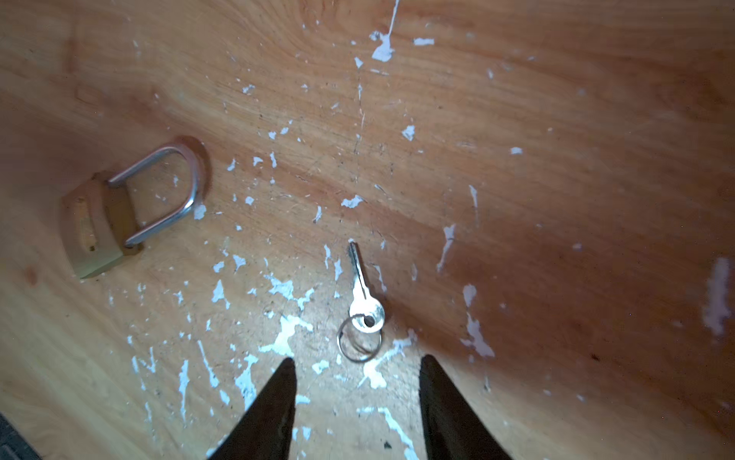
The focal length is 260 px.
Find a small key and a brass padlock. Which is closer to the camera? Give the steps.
Small key: pixel (366, 305), depth: about 13.5 cm
Brass padlock: pixel (100, 234), depth: about 16.6 cm
Compare the depths: 13.5 < 16.6
Closer: small key
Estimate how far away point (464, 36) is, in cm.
12.6
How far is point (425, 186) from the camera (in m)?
0.130
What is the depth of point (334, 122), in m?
0.143
